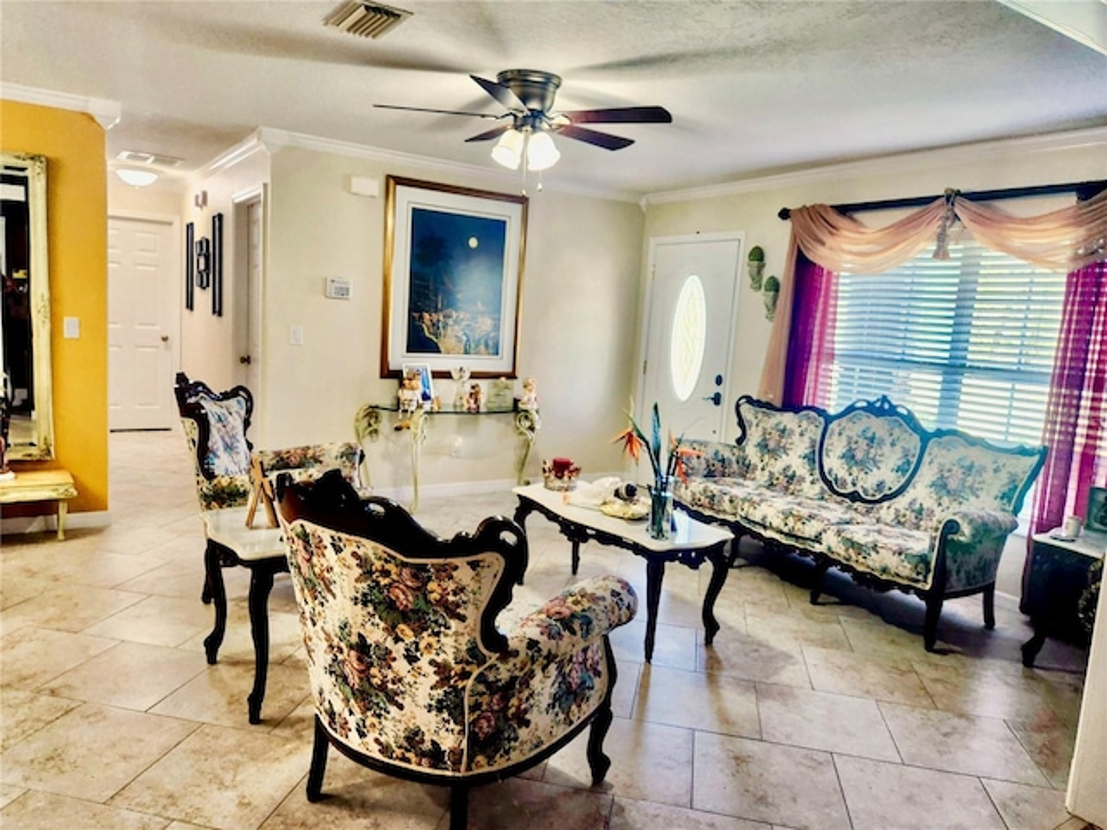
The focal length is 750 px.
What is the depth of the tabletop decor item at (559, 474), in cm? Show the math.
Edges: (542, 471), (580, 471)
Real size ≈ 19.8 cm
Size in pixels = 580 - 542 = 38 px
Depth = focal length × real size / size in pixels = 750 × 19.8 / 38 = 390.8 cm
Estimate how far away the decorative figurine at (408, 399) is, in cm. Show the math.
Edges: (409, 369), (409, 429)
Real size ≈ 41.4 cm
Size in pixels = 429 - 369 = 60 px
Depth = focal length × real size / size in pixels = 750 × 41.4 / 60 = 517.5 cm
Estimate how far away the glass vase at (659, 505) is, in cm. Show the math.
Edges: (661, 478), (660, 540)
Real size ≈ 26.7 cm
Size in pixels = √((661 - 660)² + (540 - 478)²) = 62 px
Depth = focal length × real size / size in pixels = 750 × 26.7 / 62 = 323.0 cm
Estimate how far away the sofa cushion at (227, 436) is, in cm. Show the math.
Edges: (222, 400), (229, 476)
Real size ≈ 37.3 cm
Size in pixels = √((229 - 222)² + (476 - 400)²) = 76 px
Depth = focal length × real size / size in pixels = 750 × 37.3 / 76 = 368.1 cm
